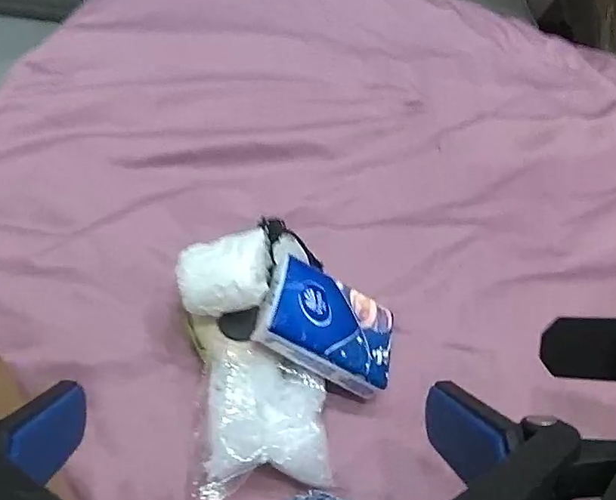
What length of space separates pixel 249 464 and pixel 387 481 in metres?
0.074

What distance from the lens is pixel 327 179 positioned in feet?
1.261

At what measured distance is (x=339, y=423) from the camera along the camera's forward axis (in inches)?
11.14

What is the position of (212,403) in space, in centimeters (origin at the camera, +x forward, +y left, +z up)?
(25.4, 4.4, -7.2)

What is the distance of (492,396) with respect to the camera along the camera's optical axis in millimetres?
298

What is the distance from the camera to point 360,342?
28.1 cm

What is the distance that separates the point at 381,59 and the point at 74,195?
0.940 feet

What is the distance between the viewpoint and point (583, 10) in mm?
875

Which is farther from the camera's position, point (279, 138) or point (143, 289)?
point (279, 138)

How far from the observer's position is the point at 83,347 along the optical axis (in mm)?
287

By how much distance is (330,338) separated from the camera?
0.271 m

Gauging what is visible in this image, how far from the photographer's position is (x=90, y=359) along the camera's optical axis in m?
0.284

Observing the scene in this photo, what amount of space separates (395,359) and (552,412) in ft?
0.325

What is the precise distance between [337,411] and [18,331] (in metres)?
0.182

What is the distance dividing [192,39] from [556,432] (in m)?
0.445

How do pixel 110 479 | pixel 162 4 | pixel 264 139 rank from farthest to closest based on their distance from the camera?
pixel 162 4 > pixel 264 139 > pixel 110 479

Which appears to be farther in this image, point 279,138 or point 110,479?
point 279,138

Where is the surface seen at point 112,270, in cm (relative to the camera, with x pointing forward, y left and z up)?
(31.7, 11.4, -1.2)

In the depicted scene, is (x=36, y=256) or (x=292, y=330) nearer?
(x=292, y=330)

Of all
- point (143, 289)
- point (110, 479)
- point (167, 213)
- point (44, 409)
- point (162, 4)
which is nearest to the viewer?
point (44, 409)

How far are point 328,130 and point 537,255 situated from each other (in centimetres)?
17.5

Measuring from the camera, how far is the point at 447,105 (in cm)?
45.6

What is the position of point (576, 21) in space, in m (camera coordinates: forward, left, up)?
(0.928, -0.520, 0.432)
